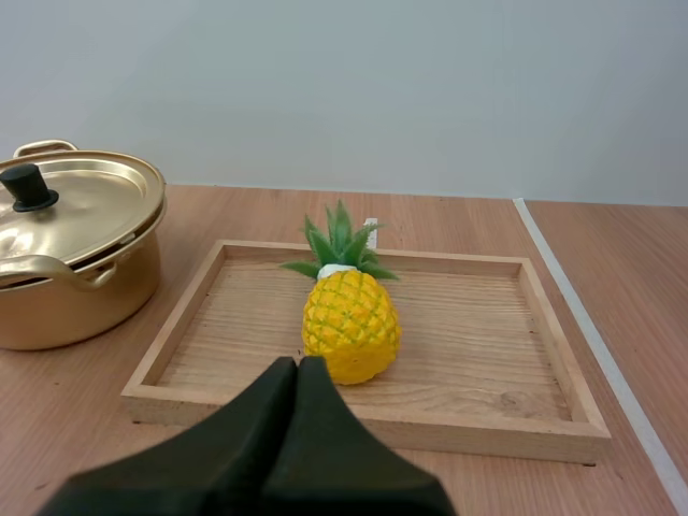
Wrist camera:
**Question:** How far back from the lens is point (512, 450), in cm? Round it. Tell me briefly.
**Answer:** Somewhere near 22 centimeters.

**Question:** Tell which is farther away: point (577, 100) or point (210, 426). Tell me briefly.
**Answer:** Probably point (577, 100).

**Question:** From the camera's point of view, is point (261, 227) or point (436, 366) farther away? Answer in a sentence.
**Answer:** Point (261, 227) is the farther one.

**Question:** Tell me: point (38, 94) or point (464, 407), which is nearer the camera? Answer in a sentence.
**Answer:** That's point (464, 407).

**Question:** Estimate the real-world distance between point (436, 366) and point (464, 407). Use cm. Round it. Tell me briefly.
**Answer:** 3 centimeters

